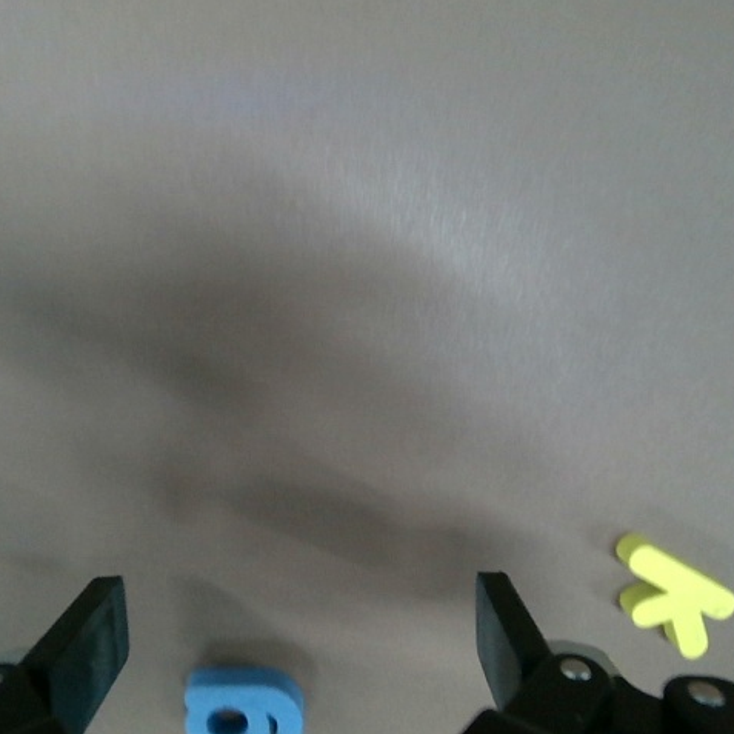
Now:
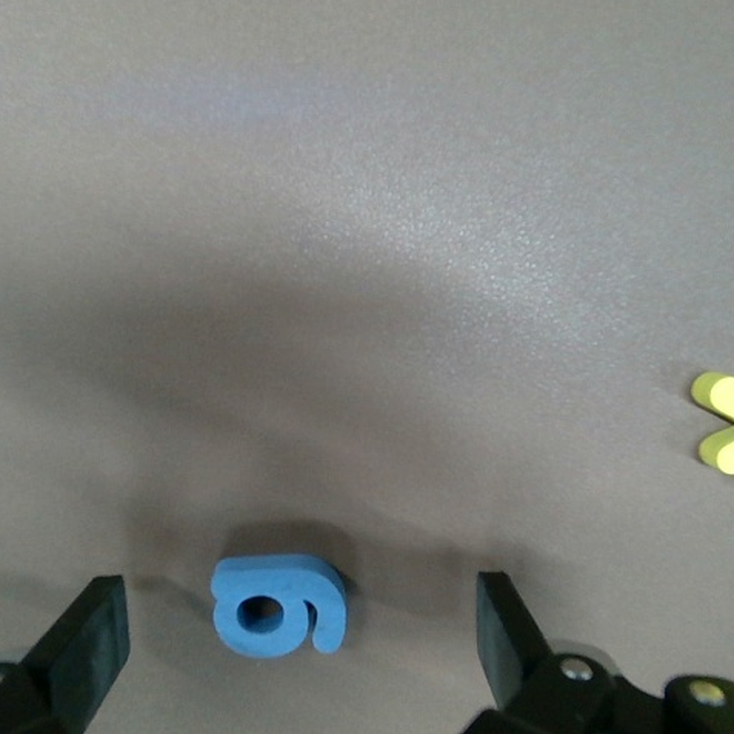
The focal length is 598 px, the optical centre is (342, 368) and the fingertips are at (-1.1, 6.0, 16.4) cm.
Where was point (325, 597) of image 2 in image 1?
[285, 712]
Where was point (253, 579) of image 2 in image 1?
[222, 693]
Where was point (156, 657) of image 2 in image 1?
out of view
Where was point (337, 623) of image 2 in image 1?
out of view
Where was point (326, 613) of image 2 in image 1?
[286, 725]
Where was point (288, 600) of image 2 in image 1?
[252, 713]
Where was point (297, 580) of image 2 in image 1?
[262, 696]
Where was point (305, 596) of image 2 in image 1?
[268, 710]
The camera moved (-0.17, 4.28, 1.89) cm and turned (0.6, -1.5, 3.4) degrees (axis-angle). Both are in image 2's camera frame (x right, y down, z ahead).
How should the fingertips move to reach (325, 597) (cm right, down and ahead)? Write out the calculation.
In image 1: (285, 712)
Lens distortion: small
Corrected for the turn = (285, 712) rotated by (-0.6, 1.5, -3.4) degrees = (321, 722)
Shift in y = 722 - 597 = 125 px
Pixels from centre = 722 - 368 = 354 px
Depth = (focal length · move down - pixels from centre · move ahead) / shift = (598 · 4.28 - 354 · 1.89) / 125 = (2559.44 - 669.06) / 125 = 1890.38 / 125 = 15.1 cm
Right of the camera = (x - centre x) · depth / focal length = (325 - 342) · 15.1 / 598 = -0.4 cm
Down from the camera = (y - centre y) · depth / focal length = (597 - 368) · 15.1 / 598 = 5.8 cm
From the fingertips = (right, down, depth) - fingertips = (-0.4, 5.8, 15.1) - (-1.1, 6.0, 16.4) = (0.7, -0.2, -1.3) cm
Between the fingers? yes
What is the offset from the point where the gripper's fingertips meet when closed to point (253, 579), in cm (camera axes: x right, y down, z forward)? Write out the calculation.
In image 1: (222, 693)
Lens distortion: small
Corrected for the turn = (222, 693) rotated by (-0.6, 1.5, -3.4) degrees = (257, 706)
Shift in y = 706 - 579 = 127 px
Pixels from centre = 706 - 368 = 338 px
Depth = (focal length · move down - pixels from centre · move ahead) / shift = (598 · 4.28 - 338 · 1.89) / 127 = (2559.44 - 638.82) / 127 = 1920.62 / 127 = 15.1 cm
Right of the camera = (x - centre x) · depth / focal length = (253 - 342) · 15.1 / 598 = -2.2 cm
Down from the camera = (y - centre y) · depth / focal length = (579 - 368) · 15.1 / 598 = 5.3 cm
From the fingertips = (right, down, depth) - fingertips = (-2.2, 5.3, 15.1) - (-1.1, 6.0, 16.4) = (-1.1, -0.7, -1.3) cm
Between the fingers? yes
